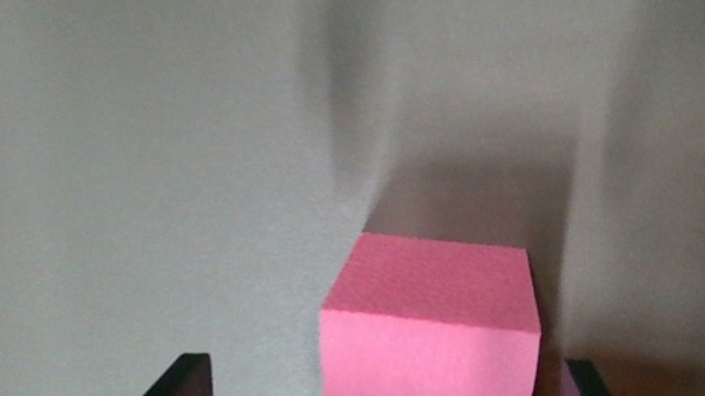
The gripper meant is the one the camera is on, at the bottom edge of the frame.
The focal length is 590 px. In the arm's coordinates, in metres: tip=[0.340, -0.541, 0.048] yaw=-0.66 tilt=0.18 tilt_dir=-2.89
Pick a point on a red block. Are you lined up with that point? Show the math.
Red block: pixel (427, 383)
Going straight down, the gripper lands at: (388, 389)
Error right in the image ≈ 0.012 m
Error up in the image ≈ 0.006 m
Image right, in the arm's axes = (cos(yaw), sin(yaw)) = (cos(-0.66), sin(-0.66)) = (0.790, -0.613)
Image up, in the arm's axes = (-sin(yaw), cos(yaw)) = (0.613, 0.790)
Move = error right * image right + error up * image up = 0.012 * (0.790, -0.613) + 0.006 * (0.613, 0.790) = (0.013, -0.003) m
New position = tip + move = (0.340, -0.541) + (0.013, -0.003) = (0.353, -0.544) m
Length of the move = sqrt(0.013^2 + (-0.003)^2) = 0.013 m
Lined up (within 0.02 m)? 0.013 < 0.02, so yes
